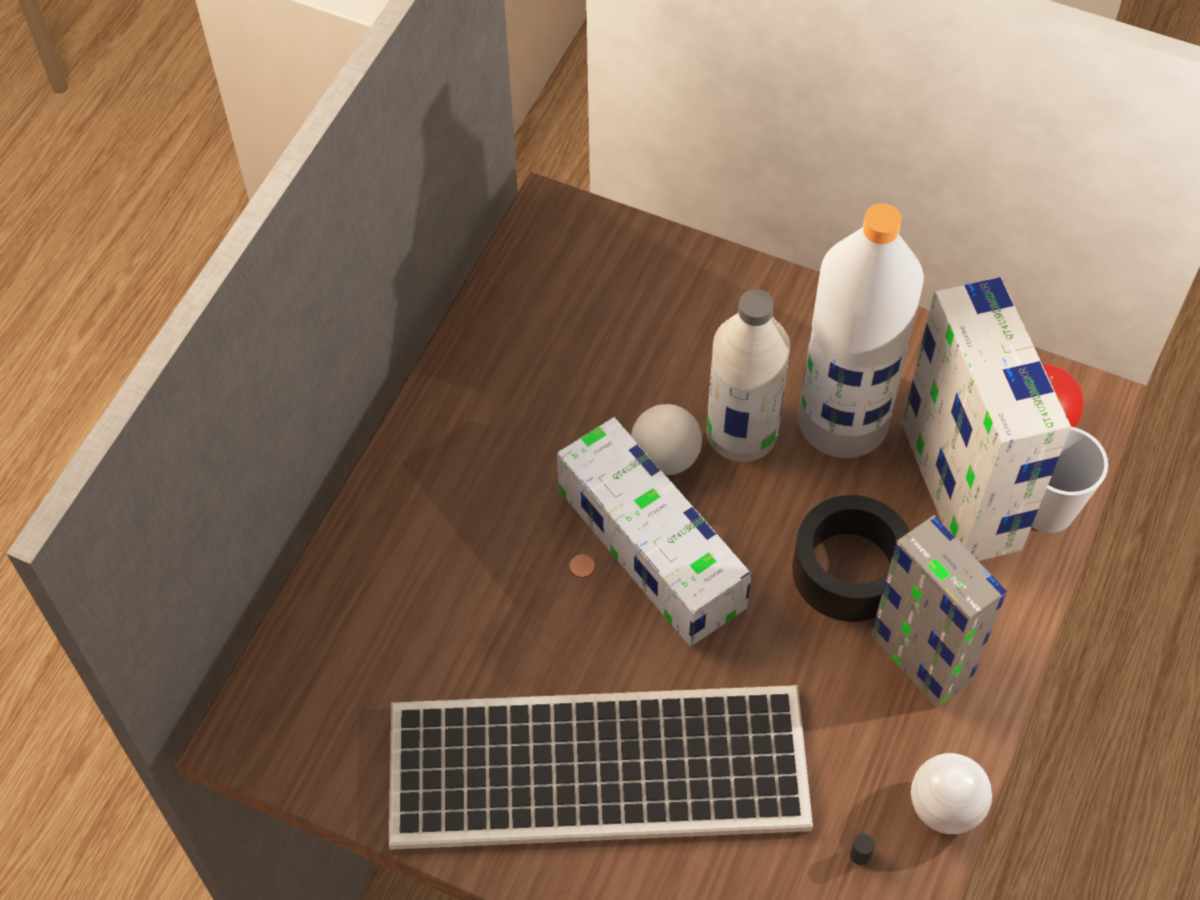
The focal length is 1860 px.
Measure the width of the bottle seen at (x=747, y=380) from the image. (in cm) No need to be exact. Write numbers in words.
seven centimetres

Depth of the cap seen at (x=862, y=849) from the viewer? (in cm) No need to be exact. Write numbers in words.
one hundred fifty-four centimetres

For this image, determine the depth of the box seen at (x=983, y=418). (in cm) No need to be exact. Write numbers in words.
one hundred fifty-five centimetres

